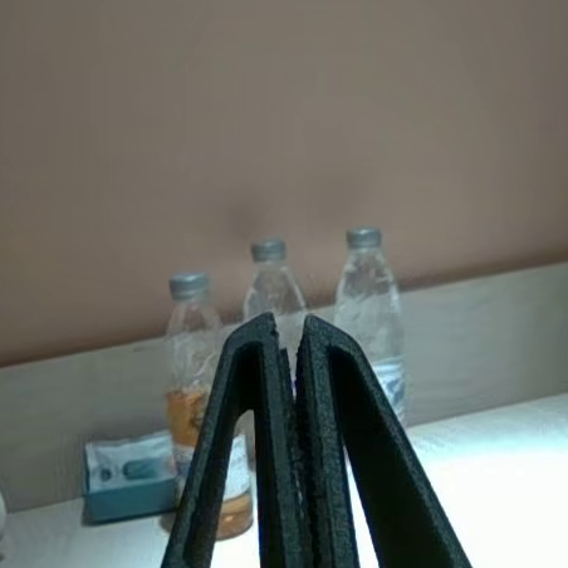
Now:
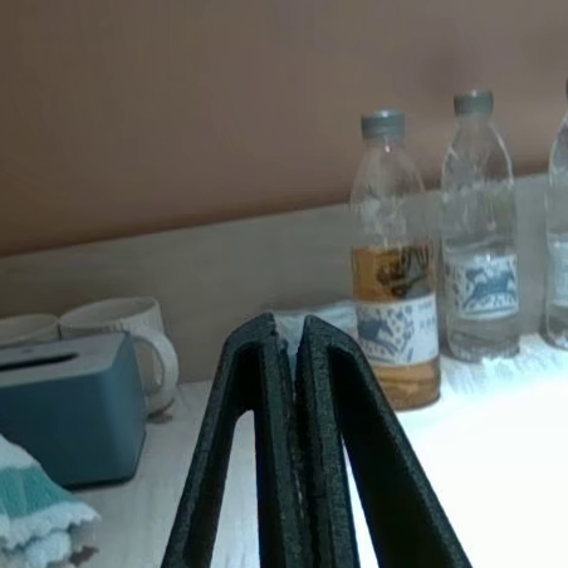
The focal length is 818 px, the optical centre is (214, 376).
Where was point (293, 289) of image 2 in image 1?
[114, 418]
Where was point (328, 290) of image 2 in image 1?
[149, 418]
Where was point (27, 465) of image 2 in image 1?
out of view
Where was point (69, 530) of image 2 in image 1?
out of view
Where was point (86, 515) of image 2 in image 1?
out of view
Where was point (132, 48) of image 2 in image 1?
out of view
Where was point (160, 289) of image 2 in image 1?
out of view
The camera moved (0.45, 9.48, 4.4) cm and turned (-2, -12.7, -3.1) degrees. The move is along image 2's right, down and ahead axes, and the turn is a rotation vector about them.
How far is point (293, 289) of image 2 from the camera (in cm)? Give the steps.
Same point in image 1: (114, 418)
Lens distortion: small
With the camera's turn undone = (114, 418) rotated by (2, 12.7, 3.1) degrees = (295, 389)
Disparity in y = 389 - 289 = 100 px
Pixels from centre = 389 - 376 = 13 px
Depth = (focal length × move down - pixels from centre × move ahead) / disparity = (818 × 9.48 - 13 × 4.4) / 100 = (7754.64 - 57.2) / 100 = 7697.44 / 100 = 77.0 cm
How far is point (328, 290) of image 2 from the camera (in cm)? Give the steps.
Same point in image 1: (149, 418)
Lens distortion: small
With the camera's turn undone = (149, 418) rotated by (2, 12.7, 3.1) degrees = (330, 391)
Disparity in y = 391 - 290 = 101 px
Pixels from centre = 391 - 376 = 15 px
Depth = (focal length × move down - pixels from centre × move ahead) / disparity = (818 × 9.48 - 15 × 4.4) / 101 = (7754.64 - 66) / 101 = 7688.64 / 101 = 76.1 cm
